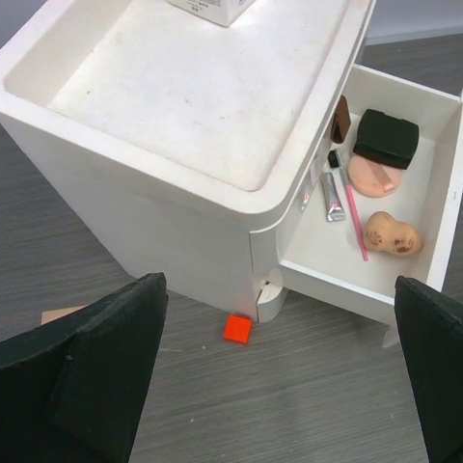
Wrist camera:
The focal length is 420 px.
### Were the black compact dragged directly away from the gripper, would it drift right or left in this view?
Right.

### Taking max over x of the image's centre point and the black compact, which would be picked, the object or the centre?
The object.

